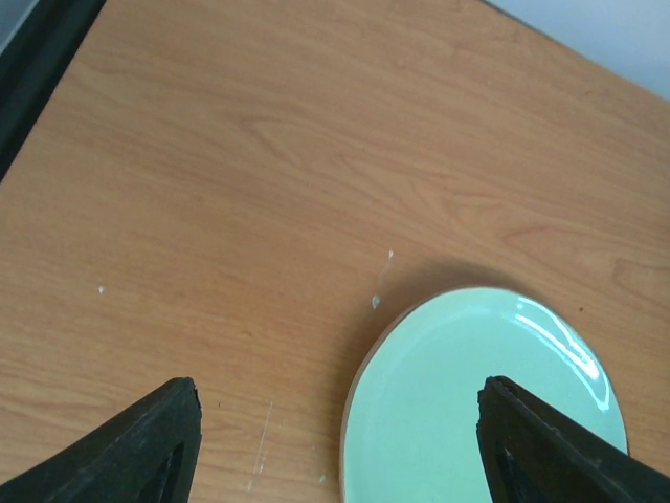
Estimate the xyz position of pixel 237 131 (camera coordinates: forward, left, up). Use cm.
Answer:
(26.4, 6.1, 7.8)

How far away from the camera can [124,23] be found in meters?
0.258

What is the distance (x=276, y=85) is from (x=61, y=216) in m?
0.157

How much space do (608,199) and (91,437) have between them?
1.317 feet

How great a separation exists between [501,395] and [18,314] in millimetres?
232

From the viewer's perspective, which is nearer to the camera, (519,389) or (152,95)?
(519,389)

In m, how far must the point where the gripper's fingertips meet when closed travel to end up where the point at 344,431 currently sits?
0.136

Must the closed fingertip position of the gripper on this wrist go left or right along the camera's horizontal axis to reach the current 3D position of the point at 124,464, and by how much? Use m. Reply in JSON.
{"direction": "left", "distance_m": 0.034}

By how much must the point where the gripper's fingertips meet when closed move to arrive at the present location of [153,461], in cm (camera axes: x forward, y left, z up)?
(-2.1, 3.4, -0.3)

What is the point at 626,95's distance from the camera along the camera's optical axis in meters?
0.384

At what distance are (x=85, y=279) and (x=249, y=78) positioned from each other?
6.42 inches

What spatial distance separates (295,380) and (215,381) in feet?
0.150

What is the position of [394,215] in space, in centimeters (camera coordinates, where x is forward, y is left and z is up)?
(28.4, -4.3, 2.6)

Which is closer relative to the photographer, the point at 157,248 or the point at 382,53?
the point at 157,248

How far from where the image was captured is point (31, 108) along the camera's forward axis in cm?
24.4

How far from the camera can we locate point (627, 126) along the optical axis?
14.78 inches

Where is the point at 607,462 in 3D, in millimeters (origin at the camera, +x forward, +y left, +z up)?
(57, -39, -30)

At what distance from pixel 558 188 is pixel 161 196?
30.2 cm

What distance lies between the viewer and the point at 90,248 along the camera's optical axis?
22.4 cm

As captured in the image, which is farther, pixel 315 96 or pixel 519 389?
pixel 315 96

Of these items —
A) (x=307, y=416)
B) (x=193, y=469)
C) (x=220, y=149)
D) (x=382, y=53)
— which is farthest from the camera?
(x=382, y=53)

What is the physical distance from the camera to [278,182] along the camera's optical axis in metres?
0.265

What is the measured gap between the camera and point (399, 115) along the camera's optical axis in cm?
30.4

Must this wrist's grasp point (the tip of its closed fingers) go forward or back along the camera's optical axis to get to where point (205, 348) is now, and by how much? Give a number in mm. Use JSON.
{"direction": "forward", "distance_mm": 135}

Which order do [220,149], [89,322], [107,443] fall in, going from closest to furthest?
[107,443] < [89,322] < [220,149]

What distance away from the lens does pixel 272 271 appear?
0.250 m

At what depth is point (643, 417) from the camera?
30.6 centimetres
